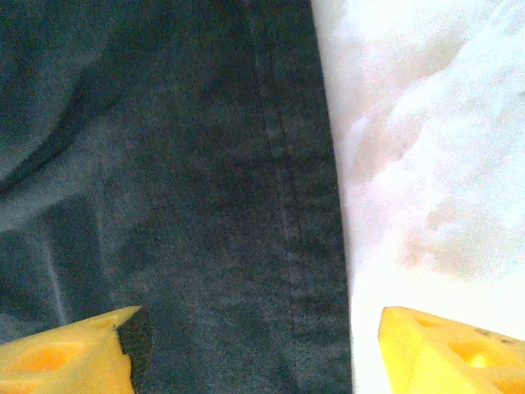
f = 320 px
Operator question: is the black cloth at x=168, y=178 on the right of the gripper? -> No
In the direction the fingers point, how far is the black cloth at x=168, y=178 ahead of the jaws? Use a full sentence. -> The forward distance from the fingertips along the gripper's axis to the black cloth at x=168, y=178 is 5.9 cm.
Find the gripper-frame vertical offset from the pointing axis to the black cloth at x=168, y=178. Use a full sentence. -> The gripper's vertical error to the black cloth at x=168, y=178, expressed in its own frame, is 2.1 cm up.
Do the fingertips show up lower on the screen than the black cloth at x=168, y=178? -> Yes.
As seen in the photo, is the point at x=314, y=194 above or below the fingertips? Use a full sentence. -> The point at x=314, y=194 appears above the fingertips in the photo.
